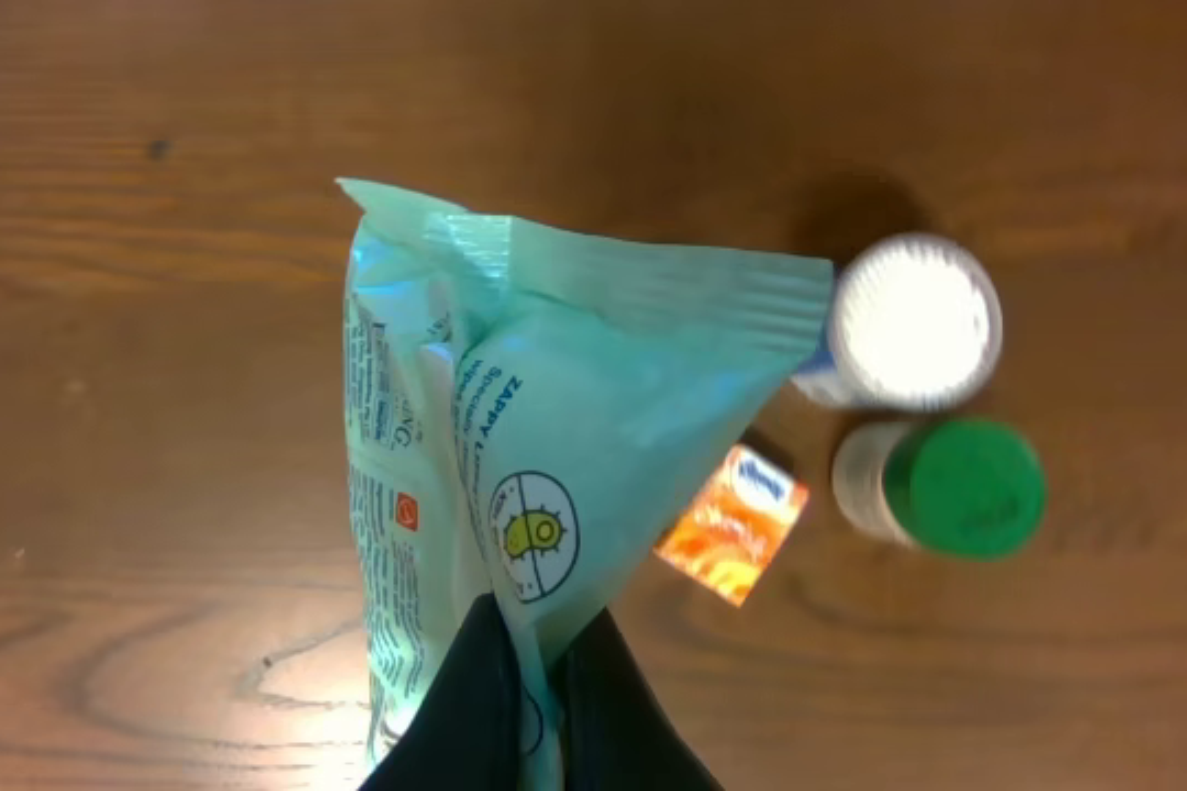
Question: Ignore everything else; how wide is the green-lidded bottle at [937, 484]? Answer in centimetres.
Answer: ~6.0 centimetres

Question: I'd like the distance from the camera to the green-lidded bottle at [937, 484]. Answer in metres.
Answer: ~0.331 metres

